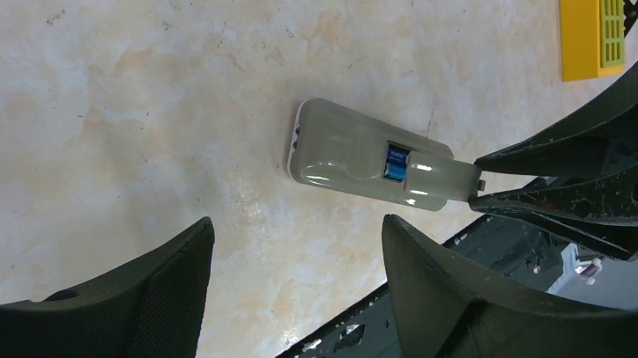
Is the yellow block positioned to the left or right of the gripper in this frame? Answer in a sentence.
I'd say right.
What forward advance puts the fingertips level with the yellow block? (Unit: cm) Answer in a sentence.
The yellow block is 24.8 centimeters ahead.
